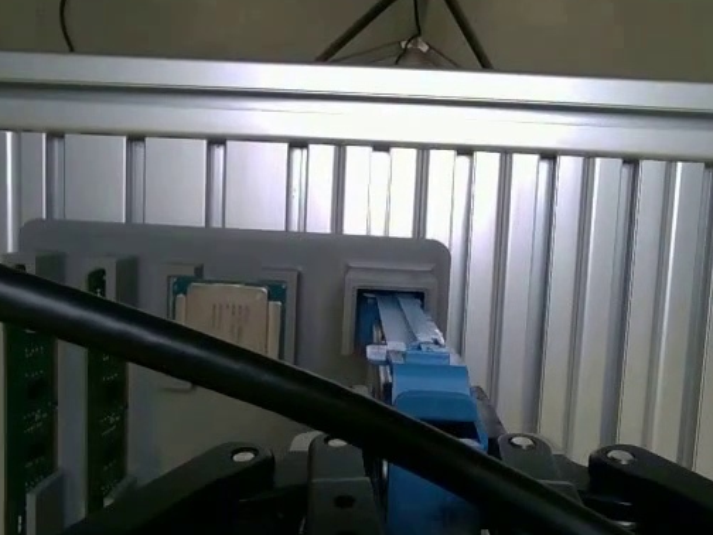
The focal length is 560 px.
Tell me the distance from the viewpoint to point x=147, y=2. Give it in cm. Leave out the unit. 110.0
Which is nearer in depth, point x=303, y=194 or point x=667, y=0? point x=303, y=194
Is point x=584, y=436 less than 40 centimeters away from where the picture was taken? Yes
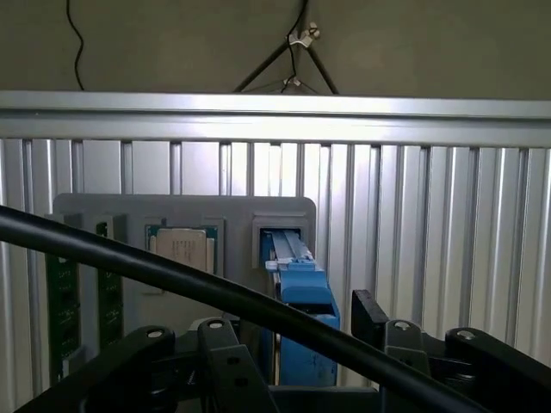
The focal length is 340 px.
Tell me the distance from the viewpoint to point x=254, y=42. Give it in cm. Leave out the unit. 109.9
Which is nearer in depth, point x=438, y=37 or point x=316, y=79? point x=316, y=79
Is point x=265, y=33 less than 74 centimeters away from where the picture was taken? No
